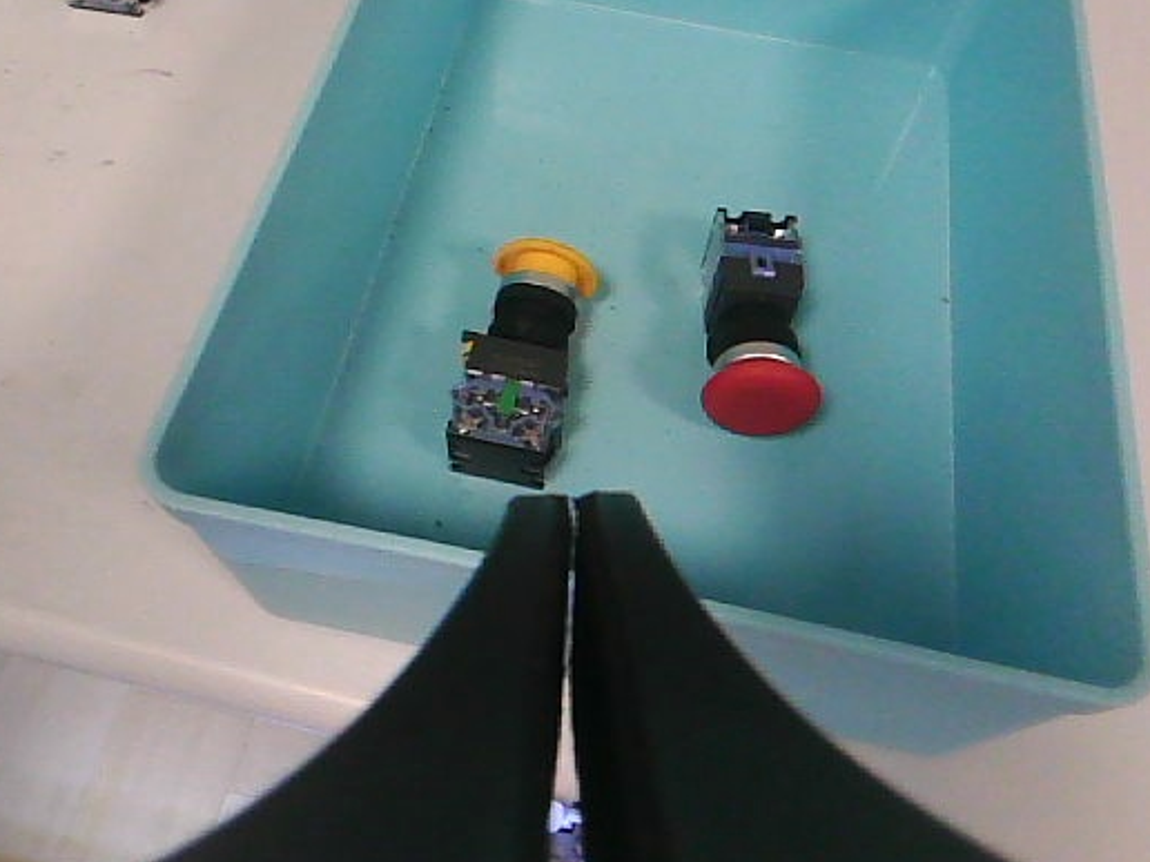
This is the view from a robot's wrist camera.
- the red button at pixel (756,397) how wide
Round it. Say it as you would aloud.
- Four centimetres
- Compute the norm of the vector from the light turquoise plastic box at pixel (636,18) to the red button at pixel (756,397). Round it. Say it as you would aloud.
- Twenty-two centimetres
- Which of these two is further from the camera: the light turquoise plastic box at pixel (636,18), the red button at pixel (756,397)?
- The light turquoise plastic box
